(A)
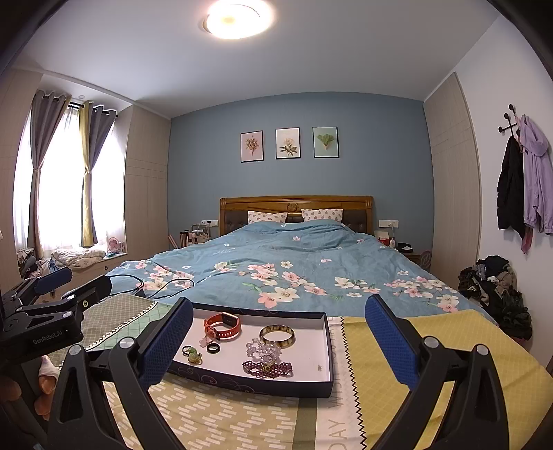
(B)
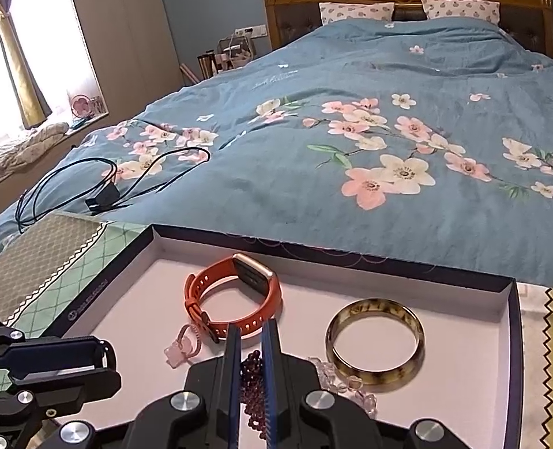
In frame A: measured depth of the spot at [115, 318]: 35 cm
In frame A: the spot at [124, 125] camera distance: 189 cm
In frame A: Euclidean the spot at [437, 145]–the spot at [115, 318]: 296 cm
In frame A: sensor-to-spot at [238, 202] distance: 250 cm
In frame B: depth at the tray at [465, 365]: 18 cm
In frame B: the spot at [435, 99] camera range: 80 cm
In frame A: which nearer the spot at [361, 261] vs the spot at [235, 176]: the spot at [361, 261]
